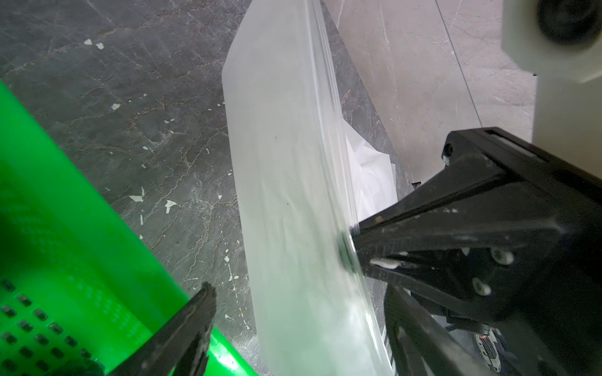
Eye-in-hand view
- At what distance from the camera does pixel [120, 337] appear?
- Maybe 14.1 cm.
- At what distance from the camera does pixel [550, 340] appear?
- Maybe 7.7 cm.
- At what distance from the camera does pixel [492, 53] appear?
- Maybe 43.3 cm.
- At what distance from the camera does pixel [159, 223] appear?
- Maybe 18.3 cm.
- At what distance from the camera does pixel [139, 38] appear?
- Maybe 20.5 cm.
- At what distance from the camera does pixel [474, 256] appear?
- Maybe 9.3 cm.
